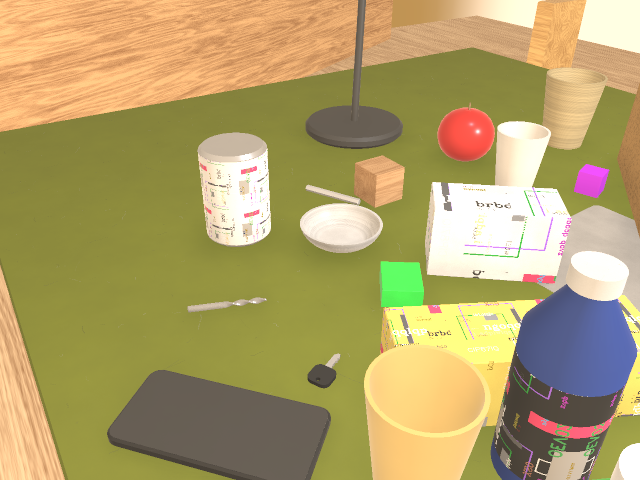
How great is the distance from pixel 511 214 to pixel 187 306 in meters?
0.33

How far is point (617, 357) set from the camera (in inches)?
12.73

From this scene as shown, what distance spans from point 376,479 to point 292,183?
0.48 metres

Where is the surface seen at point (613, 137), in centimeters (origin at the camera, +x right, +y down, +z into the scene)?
(47.3, -16.5, 93.3)

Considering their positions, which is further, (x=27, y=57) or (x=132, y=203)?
(x=27, y=57)

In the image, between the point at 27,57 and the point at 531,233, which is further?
the point at 27,57

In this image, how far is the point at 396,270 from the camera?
0.58 meters

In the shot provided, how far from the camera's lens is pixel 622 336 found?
0.33 m

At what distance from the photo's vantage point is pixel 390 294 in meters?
0.55

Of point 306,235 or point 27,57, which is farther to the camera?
point 27,57

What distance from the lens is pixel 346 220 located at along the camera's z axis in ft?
2.25

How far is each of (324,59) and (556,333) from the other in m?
4.43

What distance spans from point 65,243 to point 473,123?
0.55m

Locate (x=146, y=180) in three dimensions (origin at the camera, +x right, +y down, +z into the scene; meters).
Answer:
(-0.238, -0.082, 0.794)

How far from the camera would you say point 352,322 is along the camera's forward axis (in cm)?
54.1

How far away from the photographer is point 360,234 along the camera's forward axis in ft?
2.19

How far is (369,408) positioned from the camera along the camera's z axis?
0.33 meters

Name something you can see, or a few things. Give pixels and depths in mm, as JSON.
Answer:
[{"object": "phone", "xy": [221, 428], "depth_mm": 426}]
